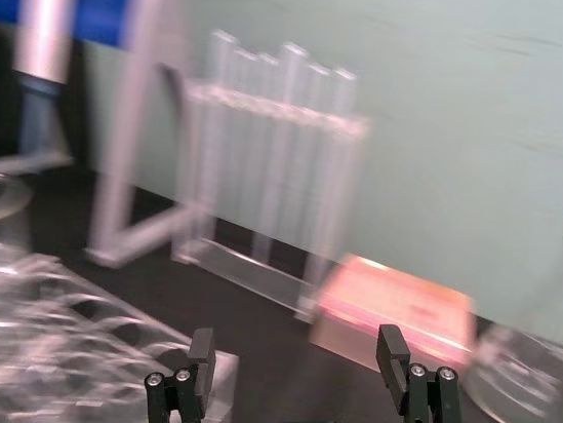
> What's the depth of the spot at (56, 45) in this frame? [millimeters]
approximately 392 millimeters
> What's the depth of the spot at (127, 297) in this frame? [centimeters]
approximately 36.9 centimeters
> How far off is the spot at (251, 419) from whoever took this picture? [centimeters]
approximately 28.1 centimeters
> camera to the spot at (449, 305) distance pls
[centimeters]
approximately 34.5 centimeters
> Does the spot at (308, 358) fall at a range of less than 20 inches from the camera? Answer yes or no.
yes
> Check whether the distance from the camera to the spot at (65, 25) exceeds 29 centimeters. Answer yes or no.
yes
